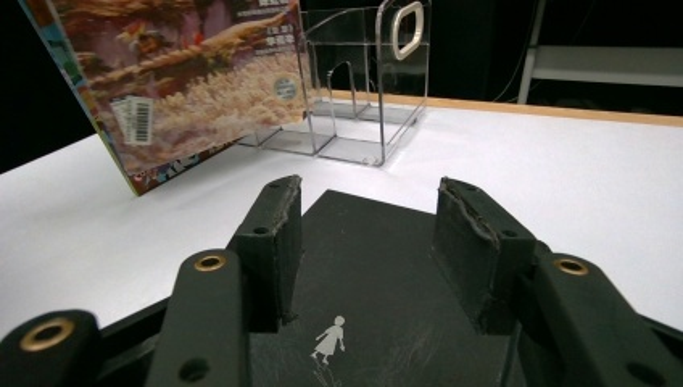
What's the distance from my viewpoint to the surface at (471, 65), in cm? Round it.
157 centimetres

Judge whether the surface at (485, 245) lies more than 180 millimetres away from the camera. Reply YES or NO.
NO

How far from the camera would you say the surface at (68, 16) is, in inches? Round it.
10 inches

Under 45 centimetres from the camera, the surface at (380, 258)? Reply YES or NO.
YES

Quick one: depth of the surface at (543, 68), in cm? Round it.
164 centimetres

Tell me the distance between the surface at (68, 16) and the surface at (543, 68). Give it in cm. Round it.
186 centimetres

